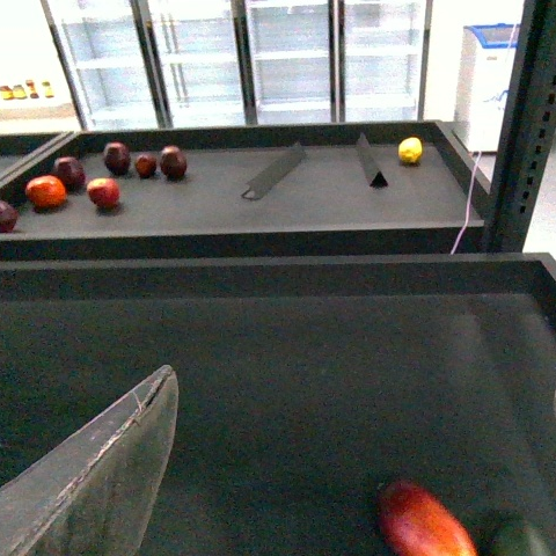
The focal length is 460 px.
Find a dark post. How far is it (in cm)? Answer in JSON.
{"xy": [536, 116], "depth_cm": 67.8}
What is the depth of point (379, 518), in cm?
46.0
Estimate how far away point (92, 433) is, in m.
0.08
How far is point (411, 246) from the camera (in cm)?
89.2
